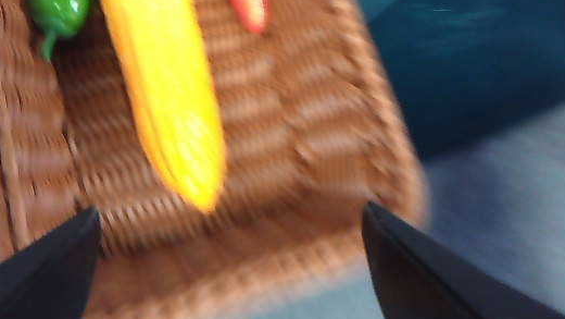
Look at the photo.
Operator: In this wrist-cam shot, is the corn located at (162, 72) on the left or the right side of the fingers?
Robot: For the corn located at (162, 72), it's left.
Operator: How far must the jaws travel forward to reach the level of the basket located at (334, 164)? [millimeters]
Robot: Looks like 143 mm.
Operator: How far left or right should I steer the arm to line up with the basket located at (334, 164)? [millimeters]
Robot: About 56 mm to the right, I think.
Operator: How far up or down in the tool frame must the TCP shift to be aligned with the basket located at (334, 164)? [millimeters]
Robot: You'd move 61 mm down.
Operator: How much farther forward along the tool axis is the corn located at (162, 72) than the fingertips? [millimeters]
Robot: Around 131 mm to go.
